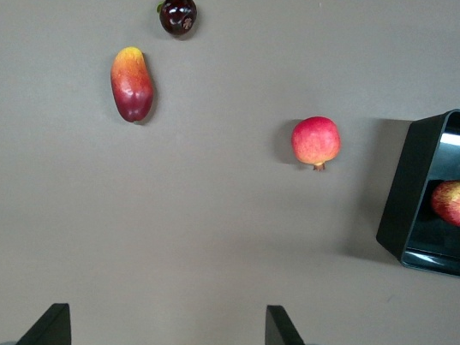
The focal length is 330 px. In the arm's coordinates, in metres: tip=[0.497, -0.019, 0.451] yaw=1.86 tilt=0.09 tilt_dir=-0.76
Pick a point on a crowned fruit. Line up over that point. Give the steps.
Crowned fruit: pixel (316, 141)
Where the gripper would land: (202, 198)
Error right in the image ≈ 0.183 m
Error up in the image ≈ 0.098 m
Image right, in the arm's axes = (cos(yaw), sin(yaw)) = (cos(1.86), sin(1.86)) = (-0.285, 0.958)
Image up, in the arm's axes = (-sin(yaw), cos(yaw)) = (-0.958, -0.285)
Move = error right × image right + error up × image up = 0.183 × (-0.285, 0.958) + 0.098 × (-0.958, -0.285) = (-0.146, 0.147) m
New position = tip + move = (0.497, -0.019) + (-0.146, 0.147) = (0.351, 0.128) m
Distance to move = √((-0.146)² + 0.147²) = 0.207 m
Lined up before the move (within 0.02 m)? 0.207 ≥ 0.02, so no
